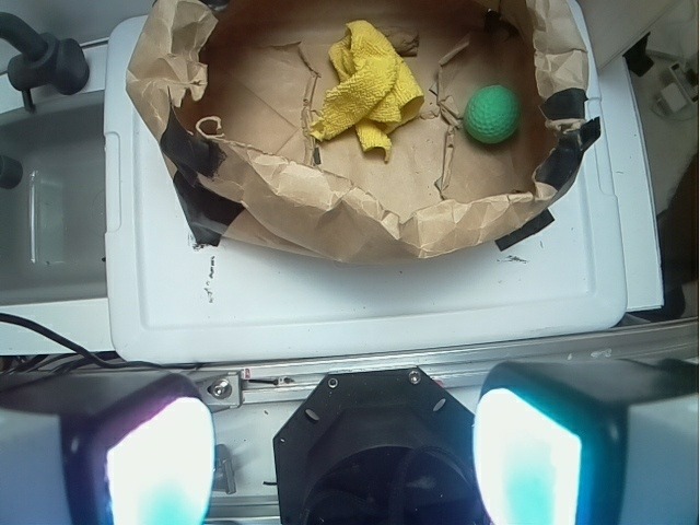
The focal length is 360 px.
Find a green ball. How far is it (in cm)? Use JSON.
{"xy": [492, 113], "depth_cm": 25.5}
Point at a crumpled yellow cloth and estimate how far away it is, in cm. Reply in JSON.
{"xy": [366, 89], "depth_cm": 24.7}
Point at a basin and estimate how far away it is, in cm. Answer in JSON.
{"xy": [53, 208], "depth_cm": 31.9}
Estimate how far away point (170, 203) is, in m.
0.29
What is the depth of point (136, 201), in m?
0.29
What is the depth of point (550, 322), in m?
0.28
